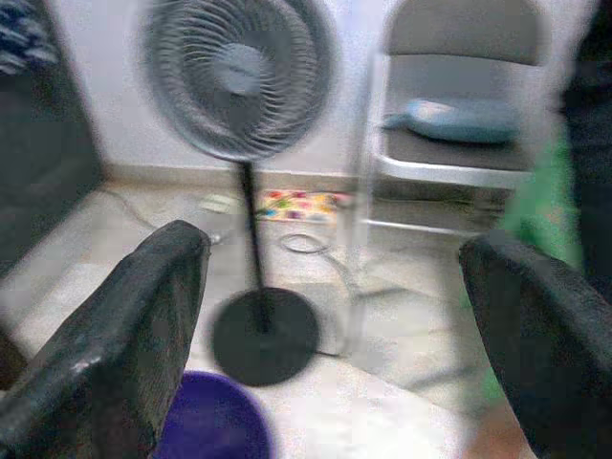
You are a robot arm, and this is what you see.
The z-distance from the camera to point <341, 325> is 99 centimeters.
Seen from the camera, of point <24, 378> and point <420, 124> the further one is point <420, 124>.
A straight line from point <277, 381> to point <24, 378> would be 86 centimeters long.
